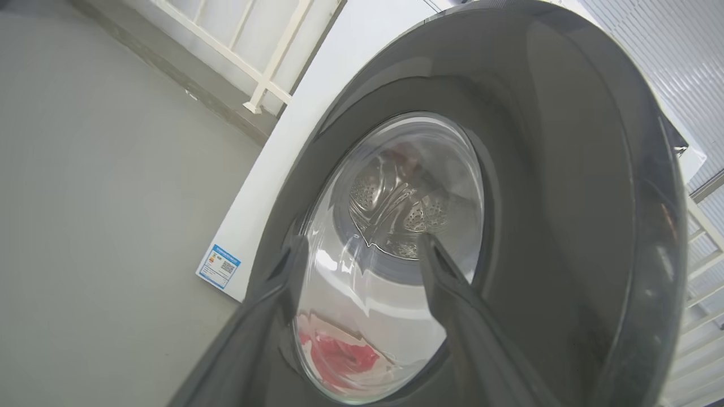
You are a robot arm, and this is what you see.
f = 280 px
What's the additional depth of the spot at (202, 53) compared with the spot at (165, 368)?
[A] 35.8 cm [B] 68.6 cm [C] 131.6 cm

B

Length of the straight line joining the spot at (230, 90) and the spot at (113, 217)?
[A] 41.5 cm [B] 21.1 cm [C] 10.7 cm [D] 81.9 cm

D

distance the spot at (231, 20) and the spot at (193, 99)
[A] 20.8 cm [B] 59.7 cm [C] 35.2 cm

C

At what distance from the camera does the spot at (230, 90) appear?
[A] 81.3 cm [B] 119.3 cm

B

If you measured from the camera, how much farther would the spot at (193, 99) be than the spot at (113, 217)?
[A] 47.9 cm [B] 70.5 cm [C] 152.7 cm [D] 103.8 cm

A

